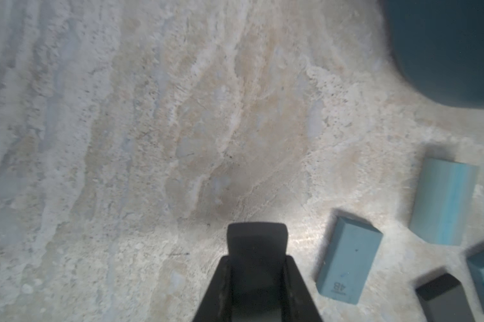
Does the left side of the frame lie nearer to the dark eraser at <441, 296> than the right side does?
(A) yes
(B) no
B
If the robot turned its wrist camera as little as possible so that the light blue eraser at <446, 184> just slipped out of view, would it turn left or right?
(A) left
(B) right
A
